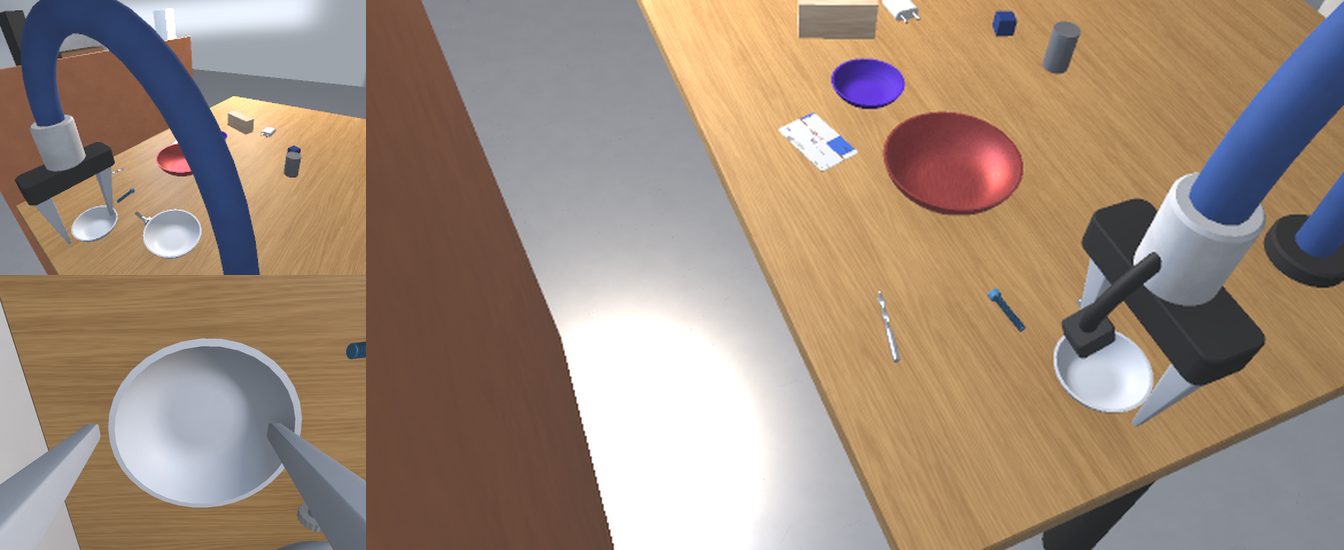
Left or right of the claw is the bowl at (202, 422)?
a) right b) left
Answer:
a
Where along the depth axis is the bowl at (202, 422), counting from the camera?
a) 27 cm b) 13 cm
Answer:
b
